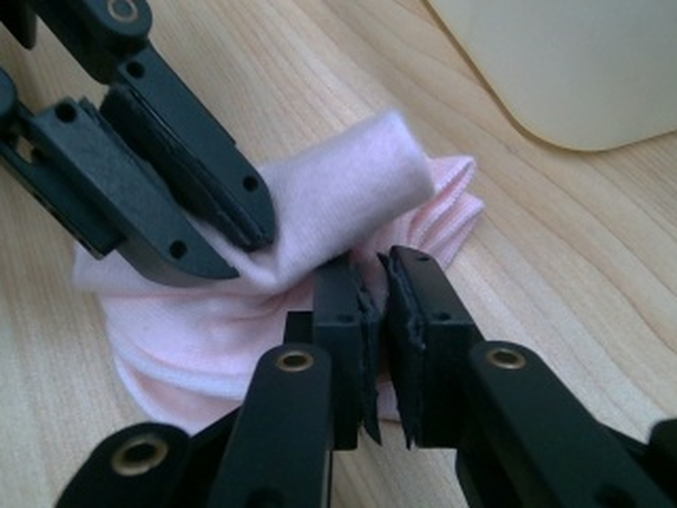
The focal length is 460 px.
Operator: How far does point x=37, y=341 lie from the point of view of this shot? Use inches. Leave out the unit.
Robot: 4.4
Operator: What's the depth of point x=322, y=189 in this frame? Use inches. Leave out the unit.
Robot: 3.5
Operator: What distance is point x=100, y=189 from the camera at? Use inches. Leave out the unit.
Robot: 2.8
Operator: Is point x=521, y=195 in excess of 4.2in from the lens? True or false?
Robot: True.
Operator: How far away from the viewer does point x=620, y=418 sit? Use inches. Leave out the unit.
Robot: 4.4
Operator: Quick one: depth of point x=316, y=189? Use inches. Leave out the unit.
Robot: 3.5
